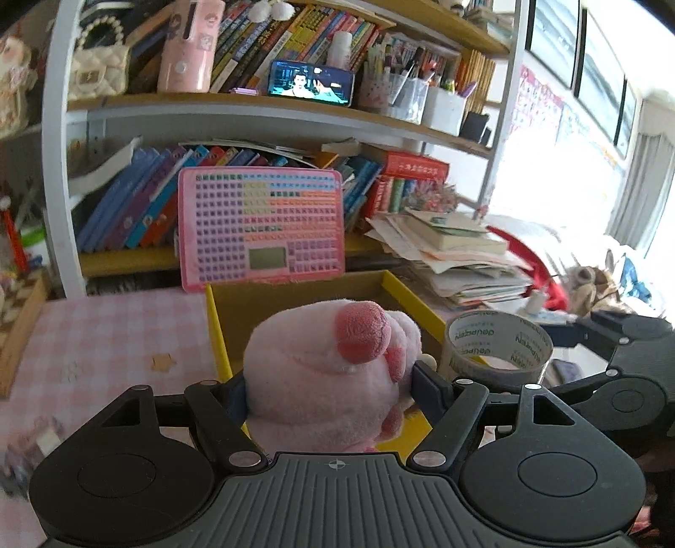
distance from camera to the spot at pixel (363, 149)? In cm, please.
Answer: 78.7
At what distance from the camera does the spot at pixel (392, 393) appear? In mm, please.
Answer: 118
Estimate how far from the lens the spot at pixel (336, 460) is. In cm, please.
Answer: 6.0
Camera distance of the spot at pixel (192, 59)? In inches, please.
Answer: 13.1
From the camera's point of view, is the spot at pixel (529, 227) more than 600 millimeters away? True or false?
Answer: True
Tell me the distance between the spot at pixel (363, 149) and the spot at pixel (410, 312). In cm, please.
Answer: 57.4
